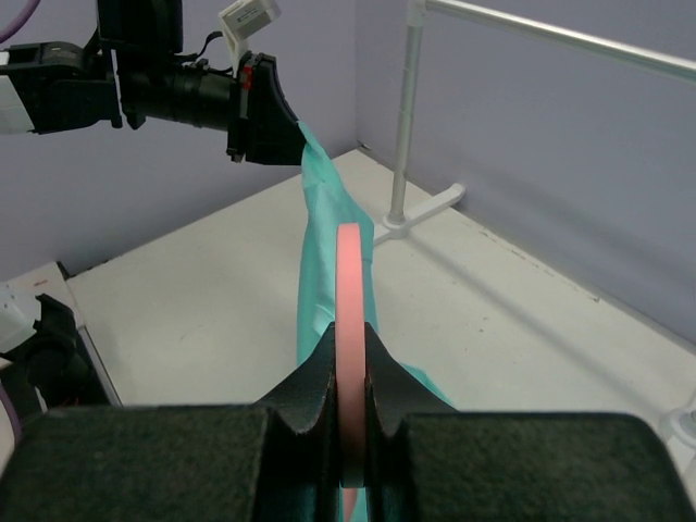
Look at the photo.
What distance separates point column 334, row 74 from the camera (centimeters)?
98.2 centimeters, roughly.
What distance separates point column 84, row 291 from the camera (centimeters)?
76.1 centimeters, roughly.
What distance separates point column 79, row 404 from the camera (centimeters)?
59.1 centimeters, roughly.
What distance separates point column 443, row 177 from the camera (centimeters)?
95.6 centimeters, roughly.
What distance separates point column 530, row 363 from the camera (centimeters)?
64.5 centimeters, roughly.
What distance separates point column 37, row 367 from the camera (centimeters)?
52.2 centimeters, roughly.
